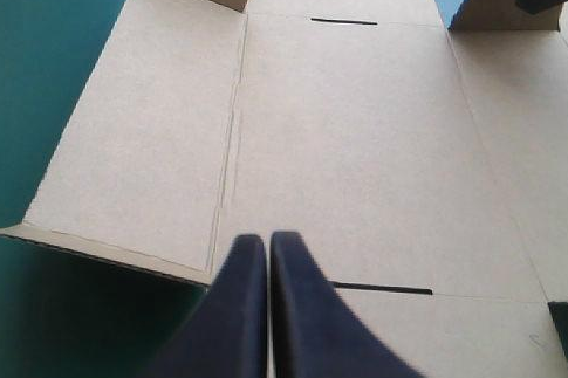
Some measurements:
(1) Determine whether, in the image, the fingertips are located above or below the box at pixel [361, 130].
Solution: The fingertips appear below the box at pixel [361, 130] in the image.
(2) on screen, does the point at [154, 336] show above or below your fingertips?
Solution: In the camera image, the point at [154, 336] is below the fingertips.
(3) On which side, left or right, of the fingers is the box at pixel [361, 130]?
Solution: Right, that's it.
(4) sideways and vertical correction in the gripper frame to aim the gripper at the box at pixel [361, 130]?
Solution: Move 2.8 in to the right and 3.1 in down.
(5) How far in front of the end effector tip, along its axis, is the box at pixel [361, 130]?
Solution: Around 11.1 in to go.
